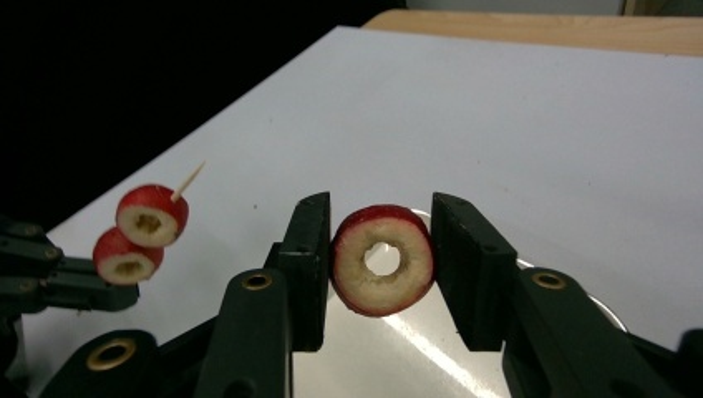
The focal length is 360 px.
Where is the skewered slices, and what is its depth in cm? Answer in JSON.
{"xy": [141, 236], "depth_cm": 17.5}
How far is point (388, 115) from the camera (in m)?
0.35
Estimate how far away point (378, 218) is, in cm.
8.0
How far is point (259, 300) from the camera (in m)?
0.06
